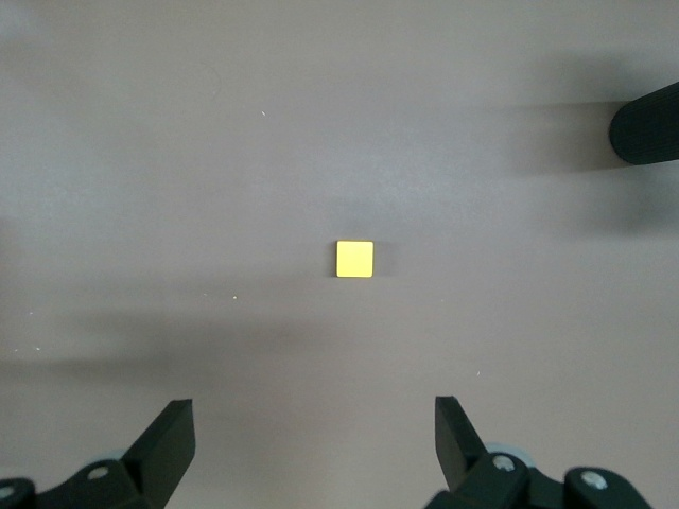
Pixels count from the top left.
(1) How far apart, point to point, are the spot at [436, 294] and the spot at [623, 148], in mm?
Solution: 340 millimetres.
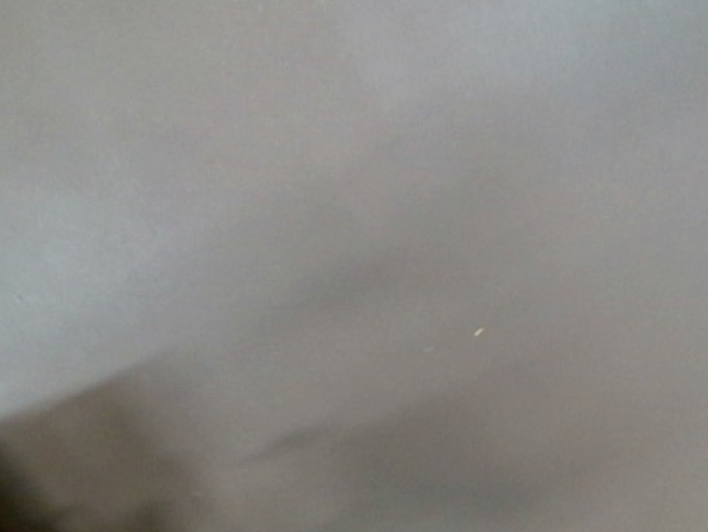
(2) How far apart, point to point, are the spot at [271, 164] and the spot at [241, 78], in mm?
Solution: 68 millimetres.
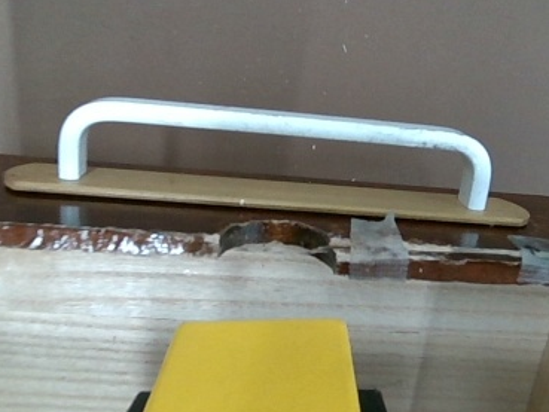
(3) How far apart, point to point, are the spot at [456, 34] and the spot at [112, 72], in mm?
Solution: 210 millimetres.
